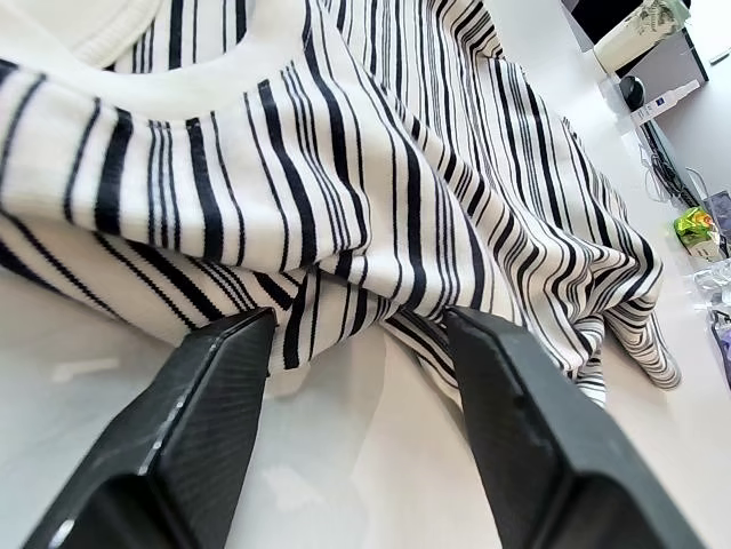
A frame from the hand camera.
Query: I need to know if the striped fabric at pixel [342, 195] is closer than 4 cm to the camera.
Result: no
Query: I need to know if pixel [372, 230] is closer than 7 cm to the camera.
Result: no
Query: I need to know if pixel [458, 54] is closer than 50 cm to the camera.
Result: yes
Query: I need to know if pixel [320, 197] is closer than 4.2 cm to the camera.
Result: no
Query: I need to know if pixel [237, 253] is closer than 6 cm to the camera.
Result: no
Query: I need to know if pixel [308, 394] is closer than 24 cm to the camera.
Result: yes
